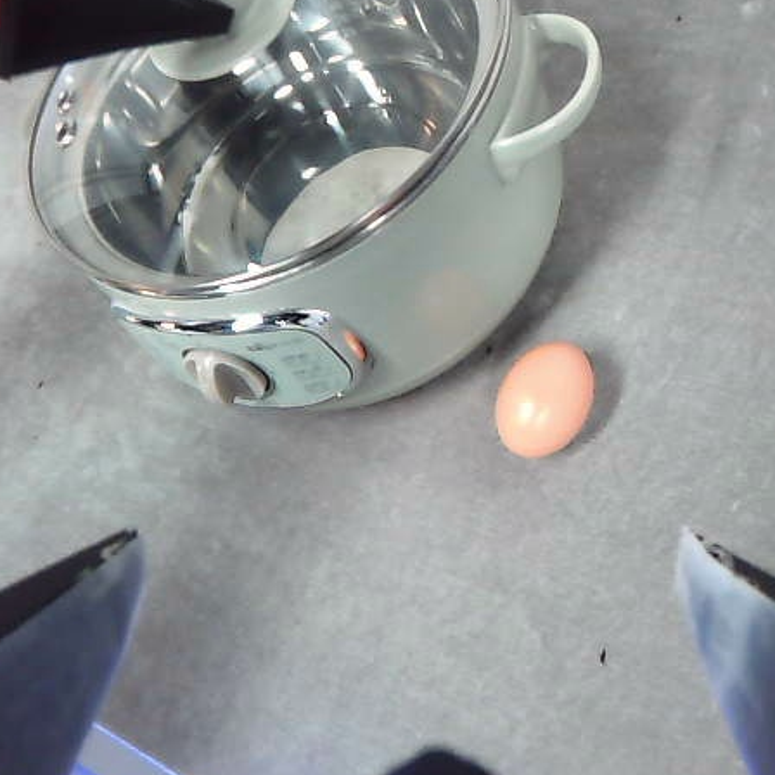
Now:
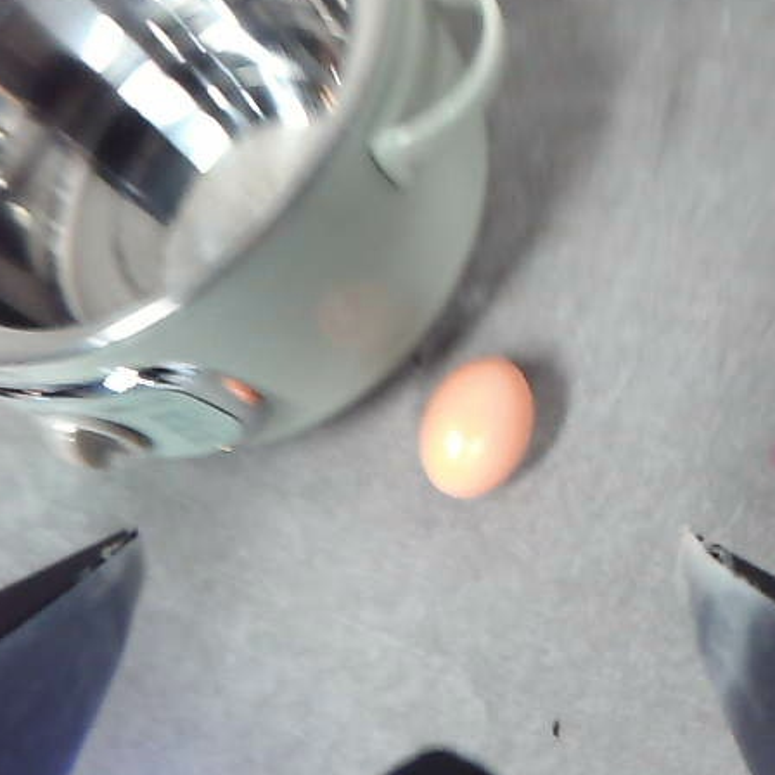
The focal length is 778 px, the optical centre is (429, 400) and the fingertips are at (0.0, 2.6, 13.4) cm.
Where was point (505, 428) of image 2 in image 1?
[569, 401]
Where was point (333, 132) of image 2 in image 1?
[459, 130]
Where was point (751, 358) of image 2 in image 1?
out of view
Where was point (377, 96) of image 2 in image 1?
[496, 107]
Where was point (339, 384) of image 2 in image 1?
[431, 354]
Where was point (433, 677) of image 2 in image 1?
[494, 612]
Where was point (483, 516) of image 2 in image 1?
[543, 478]
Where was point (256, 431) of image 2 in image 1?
[358, 387]
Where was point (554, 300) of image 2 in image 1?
[612, 304]
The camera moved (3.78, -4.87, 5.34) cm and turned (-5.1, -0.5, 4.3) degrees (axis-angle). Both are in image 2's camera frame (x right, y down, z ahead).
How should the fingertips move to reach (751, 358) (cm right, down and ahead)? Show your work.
Match in image 1: out of view, so can't triangulate
Depth by eye ~ 30.8 cm
Right of the camera = (x - centre x) * depth / focal length = (751 - 429) * 30.8 / 778 = 12.7 cm
Down from the camera = (y - centre y) * depth / focal length = (358 - 400) * 30.8 / 778 = -1.7 cm
Offset = (right, down, depth) - fingertips = (12.7, -1.7, 30.8) - (0.0, 2.6, 13.4) = (12.7, -4.3, 17.4) cm
Between the fingers? no
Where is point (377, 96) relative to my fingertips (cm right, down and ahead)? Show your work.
Match in image 1: (496, 107)
Lens distortion: small
Corrected for the turn = (496, 107) rotated by (5.1, 0.5, -4.3) degrees = (480, 20)
Shift in x = 480 - 377 = 103 px
Pixels from centre = 480 - 429 = 51 px
Depth = (focal length * move right - pixels from centre * move ahead) / shift = (778 * 3.78 - 51 * 5.34) / 103 = (2940.84 - 272.34) / 103 = 2668.5 / 103 = 25.9 cm
Right of the camera = (x - centre x) * depth / focal length = (377 - 429) * 25.9 / 778 = -1.7 cm
Down from the camera = (y - centre y) * depth / focal length = (96 - 400) * 25.9 / 778 = -10.1 cm
Offset = (right, down, depth) - fingertips = (-1.7, -10.1, 25.9) - (0.0, 2.6, 13.4) = (-1.7, -12.7, 12.5) cm
Between the fingers? no
